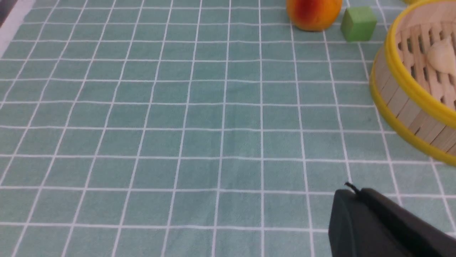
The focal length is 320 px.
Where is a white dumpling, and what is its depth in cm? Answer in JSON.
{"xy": [440, 57], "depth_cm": 39.7}
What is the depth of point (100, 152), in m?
0.373
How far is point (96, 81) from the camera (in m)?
0.437
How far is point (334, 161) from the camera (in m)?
0.364
